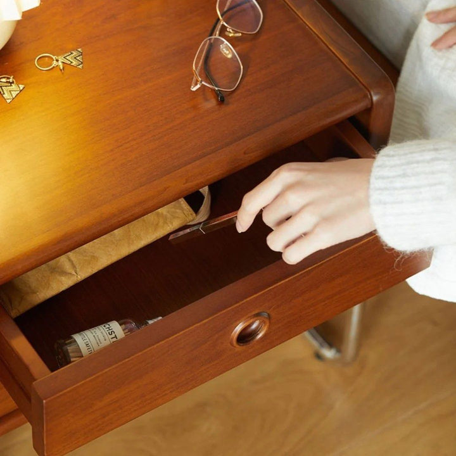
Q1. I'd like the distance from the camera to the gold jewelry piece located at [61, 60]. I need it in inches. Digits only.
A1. 47.7

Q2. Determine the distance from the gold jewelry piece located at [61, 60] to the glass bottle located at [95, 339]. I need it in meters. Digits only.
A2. 0.290

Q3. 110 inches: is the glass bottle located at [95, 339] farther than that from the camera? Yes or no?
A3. No

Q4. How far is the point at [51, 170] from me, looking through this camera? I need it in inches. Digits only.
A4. 45.1

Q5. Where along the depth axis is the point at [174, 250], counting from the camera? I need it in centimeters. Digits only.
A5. 132.4

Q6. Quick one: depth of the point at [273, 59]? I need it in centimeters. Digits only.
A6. 123.1

